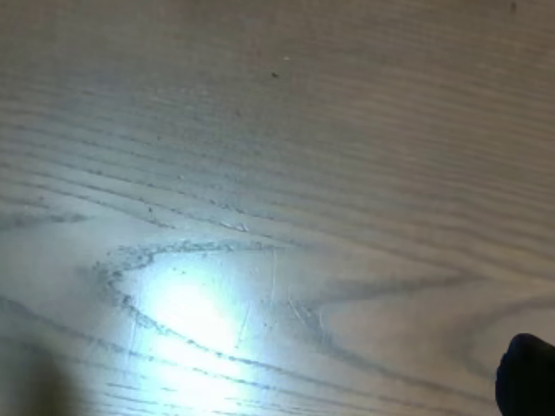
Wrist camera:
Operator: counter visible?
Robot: Yep.
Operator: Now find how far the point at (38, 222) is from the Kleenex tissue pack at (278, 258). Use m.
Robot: Not visible.
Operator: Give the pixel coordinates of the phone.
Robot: Not in view.
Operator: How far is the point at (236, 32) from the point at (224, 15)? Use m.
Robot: 0.010m.
